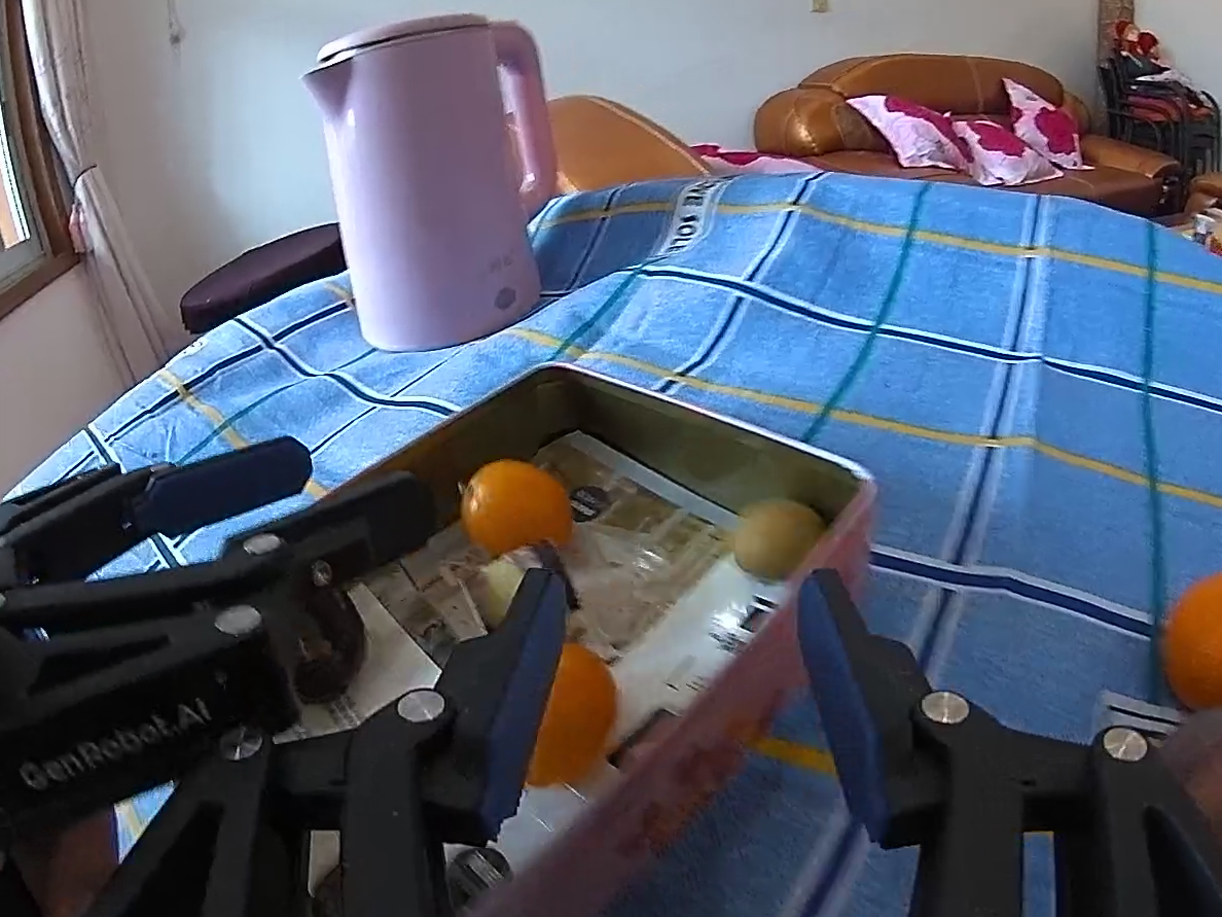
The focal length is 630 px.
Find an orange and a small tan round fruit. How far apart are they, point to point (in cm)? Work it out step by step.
Orange: pixel (580, 712), depth ≈ 14.2 cm
Small tan round fruit: pixel (775, 536), depth ≈ 18.8 cm
Offset in the image plane ≈ 6.5 cm
Depth offset = 18.8 - 14.2 = 4.6 cm
Straight-line distance = √(offset in the image plane² + depth offset²) = √(6.5² + 4.6²) = 8.0 cm
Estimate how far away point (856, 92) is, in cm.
218.0
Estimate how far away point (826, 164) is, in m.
1.996
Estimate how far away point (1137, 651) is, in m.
0.150
